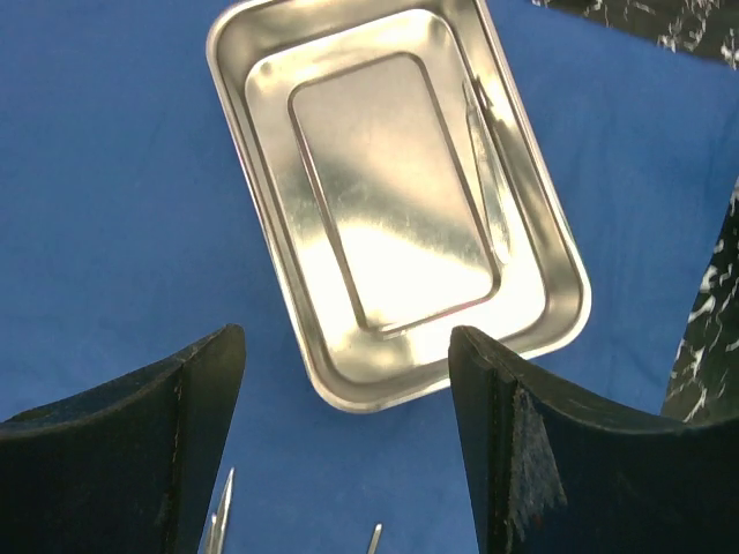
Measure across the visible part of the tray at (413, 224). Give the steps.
True size ≈ 15.6 cm
Edges: (260, 222), (532, 135)
Size in the image = sqrt((532 - 260)^2 + (222 - 135)^2) = 286 px
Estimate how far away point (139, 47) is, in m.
0.298
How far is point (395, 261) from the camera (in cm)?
28.9
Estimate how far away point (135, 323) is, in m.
0.287
